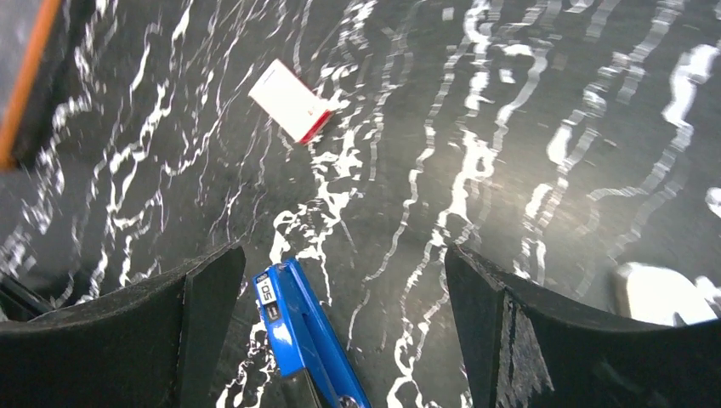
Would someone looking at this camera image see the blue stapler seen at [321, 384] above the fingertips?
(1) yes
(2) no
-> 2
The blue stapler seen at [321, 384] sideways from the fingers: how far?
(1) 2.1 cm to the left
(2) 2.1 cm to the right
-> 1
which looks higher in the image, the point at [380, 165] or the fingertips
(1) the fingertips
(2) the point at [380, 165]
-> 2
